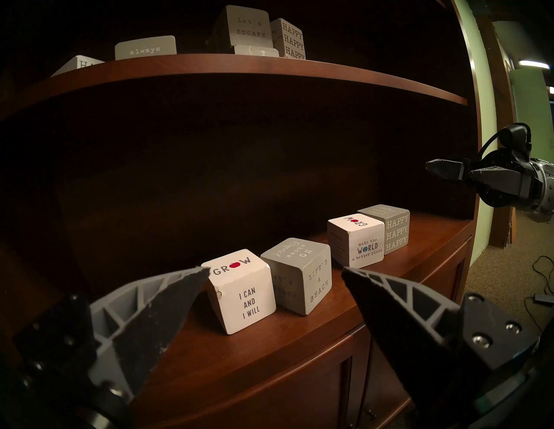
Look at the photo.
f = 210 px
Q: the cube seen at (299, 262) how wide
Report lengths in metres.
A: Just about 0.090 m.
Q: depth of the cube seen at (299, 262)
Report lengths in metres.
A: I'd say 0.270 m.
